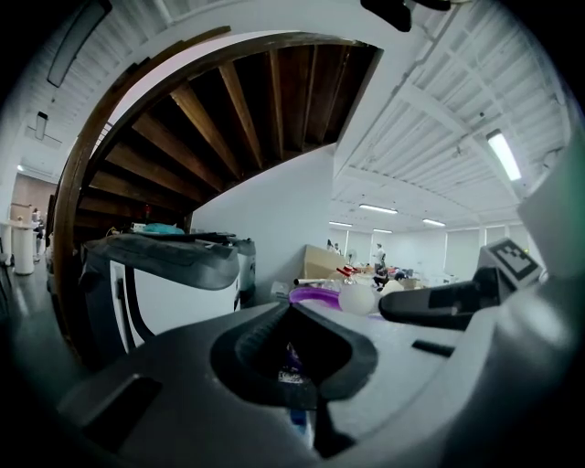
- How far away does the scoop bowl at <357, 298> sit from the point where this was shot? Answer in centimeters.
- 15.1 centimeters.
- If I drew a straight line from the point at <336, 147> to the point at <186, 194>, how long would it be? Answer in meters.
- 1.831 meters.
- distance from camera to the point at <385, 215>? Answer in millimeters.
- 4129 millimeters.
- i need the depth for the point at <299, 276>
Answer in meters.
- 1.449 meters.
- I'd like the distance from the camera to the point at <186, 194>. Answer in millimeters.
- 1187 millimeters.
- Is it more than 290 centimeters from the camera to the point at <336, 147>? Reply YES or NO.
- NO.
